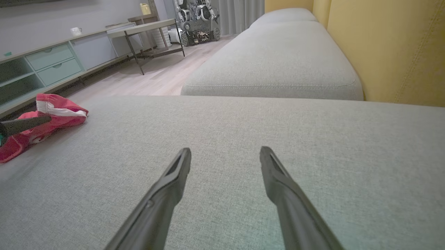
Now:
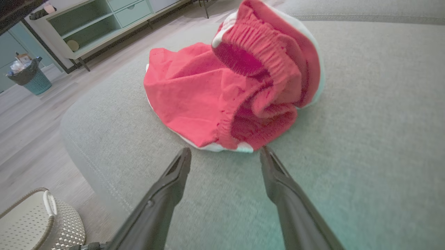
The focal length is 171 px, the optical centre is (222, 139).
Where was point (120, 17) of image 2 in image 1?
[44, 76]
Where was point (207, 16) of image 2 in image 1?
[142, 73]
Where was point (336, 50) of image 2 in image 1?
[197, 142]
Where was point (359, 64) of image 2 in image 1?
[210, 159]
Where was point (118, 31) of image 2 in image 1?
[41, 90]
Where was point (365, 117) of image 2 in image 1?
[193, 238]
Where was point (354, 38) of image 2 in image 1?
[218, 125]
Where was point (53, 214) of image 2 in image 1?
out of view
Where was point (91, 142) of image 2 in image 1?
out of view
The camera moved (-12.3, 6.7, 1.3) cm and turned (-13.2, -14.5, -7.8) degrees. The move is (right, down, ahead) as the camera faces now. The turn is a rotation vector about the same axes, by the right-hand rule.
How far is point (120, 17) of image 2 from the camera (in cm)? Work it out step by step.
Match in image 1: (44, 76)
Lens distortion: too large to triangulate
Estimated depth ≈ 170.7 cm
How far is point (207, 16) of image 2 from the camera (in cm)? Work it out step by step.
Match in image 1: (142, 73)
Lens distortion: small
With the camera's turn undone = (142, 73) rotated by (13.2, 14.5, 7.8) degrees = (196, 22)
Parallax in x = 196 - 207 = -11 px
Pixels from centre = 196 - 222 = -26 px
Depth = (focal length * move right - pixels from centre * move ahead) / parallax = (171 * (-12.3) - (-26) * 1.3) / (-11) = (-2103.3 - (-33.8)) / (-11) = -2069.5 / (-11) = 188.1 cm
